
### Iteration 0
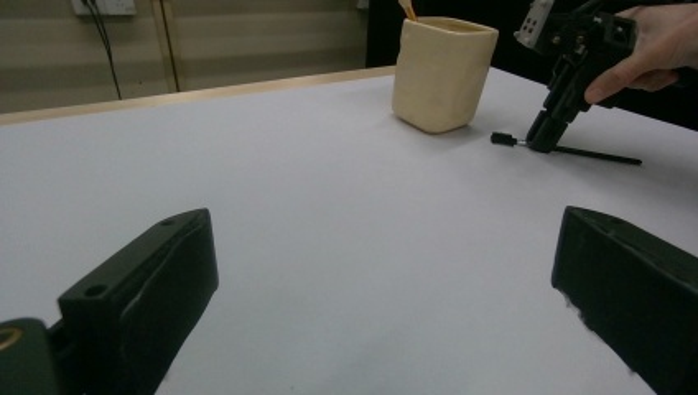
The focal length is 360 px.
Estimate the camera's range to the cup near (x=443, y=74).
36cm
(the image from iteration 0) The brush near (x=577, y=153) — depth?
40cm
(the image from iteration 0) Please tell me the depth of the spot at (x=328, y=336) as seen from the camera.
19cm

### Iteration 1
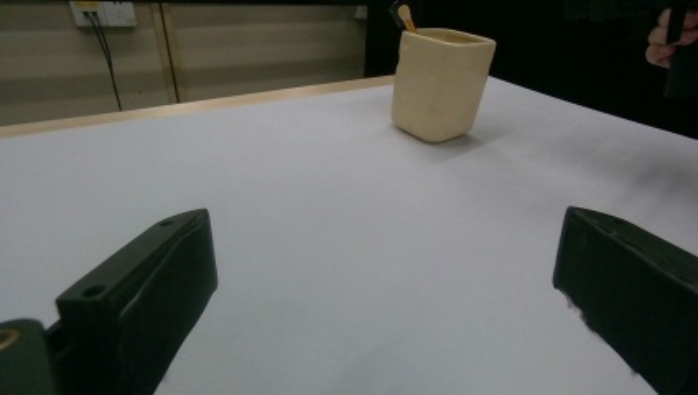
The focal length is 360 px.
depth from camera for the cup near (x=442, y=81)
37cm
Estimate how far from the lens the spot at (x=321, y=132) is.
42cm
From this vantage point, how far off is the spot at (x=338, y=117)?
45cm
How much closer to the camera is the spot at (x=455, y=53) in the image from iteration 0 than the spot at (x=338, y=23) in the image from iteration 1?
137cm
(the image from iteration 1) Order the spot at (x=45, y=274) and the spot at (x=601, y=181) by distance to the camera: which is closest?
The spot at (x=45, y=274)
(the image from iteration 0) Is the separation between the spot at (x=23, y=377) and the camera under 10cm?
Yep
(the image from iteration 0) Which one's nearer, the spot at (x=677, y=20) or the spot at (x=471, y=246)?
The spot at (x=471, y=246)
